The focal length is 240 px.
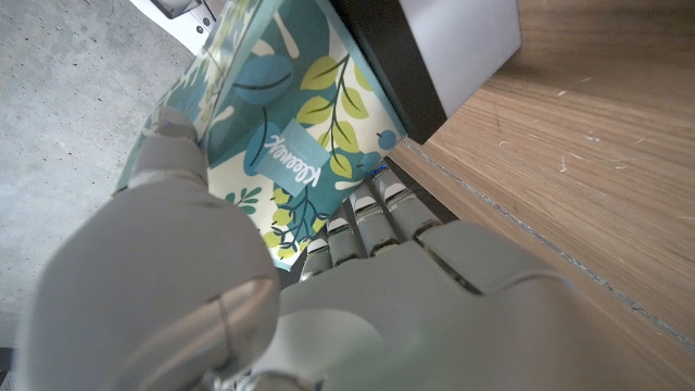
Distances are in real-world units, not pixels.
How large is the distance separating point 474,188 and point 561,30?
29.9cm

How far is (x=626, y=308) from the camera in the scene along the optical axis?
0.274 metres

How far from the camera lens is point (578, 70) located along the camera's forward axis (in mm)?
133

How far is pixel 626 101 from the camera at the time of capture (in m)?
0.125

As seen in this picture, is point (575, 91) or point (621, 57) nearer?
point (621, 57)

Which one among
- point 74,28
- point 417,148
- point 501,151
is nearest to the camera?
point 501,151

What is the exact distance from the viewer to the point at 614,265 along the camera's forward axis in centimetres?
23.4

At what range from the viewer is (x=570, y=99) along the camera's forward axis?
149mm

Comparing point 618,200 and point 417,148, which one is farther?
point 417,148

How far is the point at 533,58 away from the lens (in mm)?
149

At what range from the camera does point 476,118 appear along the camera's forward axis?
24.9 centimetres

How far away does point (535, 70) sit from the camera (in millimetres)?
154

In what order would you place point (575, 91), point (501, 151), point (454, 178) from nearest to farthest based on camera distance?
point (575, 91) < point (501, 151) < point (454, 178)

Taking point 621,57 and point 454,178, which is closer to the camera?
point 621,57

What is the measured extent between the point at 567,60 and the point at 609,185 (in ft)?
0.311

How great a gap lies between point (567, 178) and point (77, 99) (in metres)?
1.053

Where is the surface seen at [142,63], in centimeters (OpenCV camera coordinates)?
(-55.9, -35.5, 68.2)

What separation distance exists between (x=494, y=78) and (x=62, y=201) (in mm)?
1177

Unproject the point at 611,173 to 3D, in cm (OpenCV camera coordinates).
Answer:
(18.0, -1.7, 16.2)

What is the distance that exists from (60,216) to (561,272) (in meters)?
1.318

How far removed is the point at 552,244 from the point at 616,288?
66 mm

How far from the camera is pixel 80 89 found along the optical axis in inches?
26.06

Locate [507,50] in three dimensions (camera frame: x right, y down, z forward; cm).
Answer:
(10.1, -8.4, 14.8)
